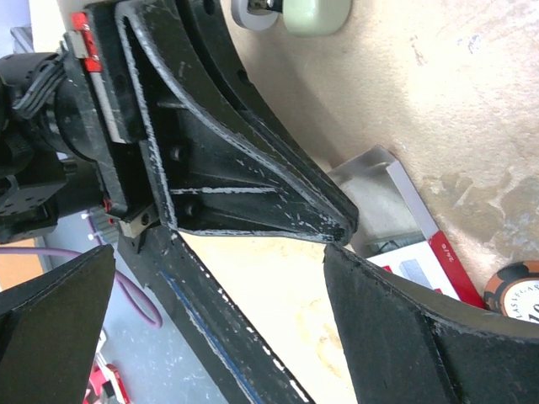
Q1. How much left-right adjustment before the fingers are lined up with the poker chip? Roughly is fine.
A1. Right 120 millimeters.

